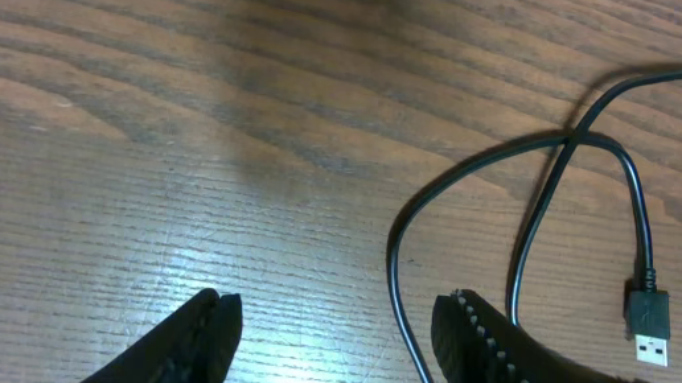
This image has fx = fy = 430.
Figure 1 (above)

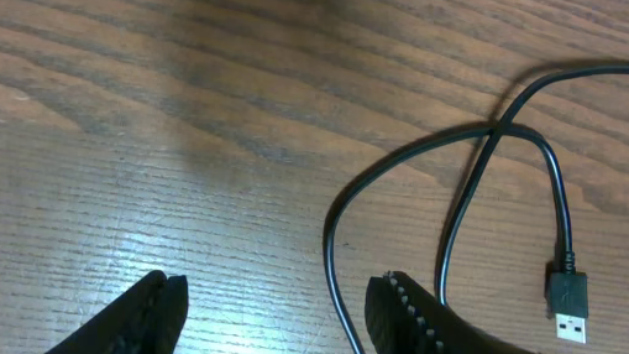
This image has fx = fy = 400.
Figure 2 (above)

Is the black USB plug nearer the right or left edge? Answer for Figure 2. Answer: Right.
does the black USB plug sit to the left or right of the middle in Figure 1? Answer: Right.
